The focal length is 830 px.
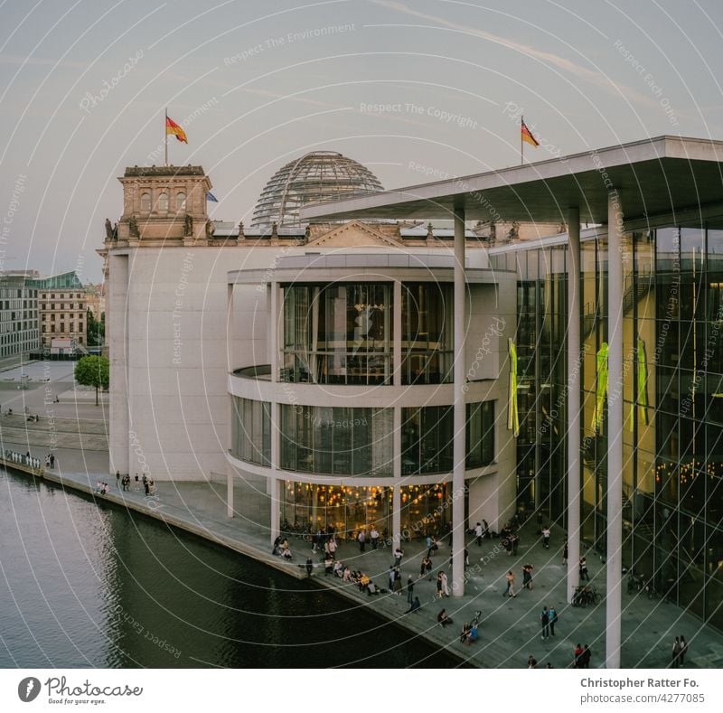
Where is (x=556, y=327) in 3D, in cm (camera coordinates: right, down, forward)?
(1046, -155, 4466)

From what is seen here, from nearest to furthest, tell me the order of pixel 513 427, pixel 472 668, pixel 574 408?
1. pixel 472 668
2. pixel 574 408
3. pixel 513 427

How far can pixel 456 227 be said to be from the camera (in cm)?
3475

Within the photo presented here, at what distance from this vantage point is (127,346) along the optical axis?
5841 cm

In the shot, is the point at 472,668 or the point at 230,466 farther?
the point at 230,466

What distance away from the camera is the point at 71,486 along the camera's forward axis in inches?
2222

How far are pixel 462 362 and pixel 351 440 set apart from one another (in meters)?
9.03

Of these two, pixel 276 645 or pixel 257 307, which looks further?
pixel 257 307

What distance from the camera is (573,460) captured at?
32500 millimetres

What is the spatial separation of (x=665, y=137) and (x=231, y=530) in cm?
3118

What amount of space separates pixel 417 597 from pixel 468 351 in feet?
49.5

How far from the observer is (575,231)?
33062 mm

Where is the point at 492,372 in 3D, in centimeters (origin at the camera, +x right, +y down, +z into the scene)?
(696, 87, 4428)

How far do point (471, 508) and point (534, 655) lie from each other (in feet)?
54.4

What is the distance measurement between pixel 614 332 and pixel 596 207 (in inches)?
276

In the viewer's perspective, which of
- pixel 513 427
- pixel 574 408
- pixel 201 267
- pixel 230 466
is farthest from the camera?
pixel 201 267

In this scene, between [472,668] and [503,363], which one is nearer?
[472,668]

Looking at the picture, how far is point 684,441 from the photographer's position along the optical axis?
102 feet

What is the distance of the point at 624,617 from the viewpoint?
102 ft

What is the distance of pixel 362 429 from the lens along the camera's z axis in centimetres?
4103

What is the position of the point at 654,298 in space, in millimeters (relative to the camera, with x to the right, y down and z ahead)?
(11497, -2268, 32594)

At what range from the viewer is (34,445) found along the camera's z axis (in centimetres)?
7112

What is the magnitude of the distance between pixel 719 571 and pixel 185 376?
1495 inches
